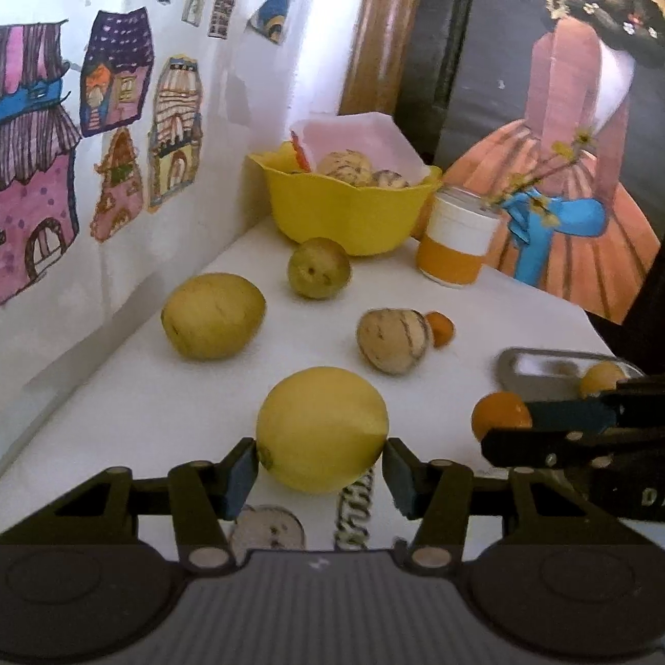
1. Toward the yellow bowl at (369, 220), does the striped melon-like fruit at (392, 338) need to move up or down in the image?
up
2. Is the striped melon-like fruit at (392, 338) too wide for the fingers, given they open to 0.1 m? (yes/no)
no
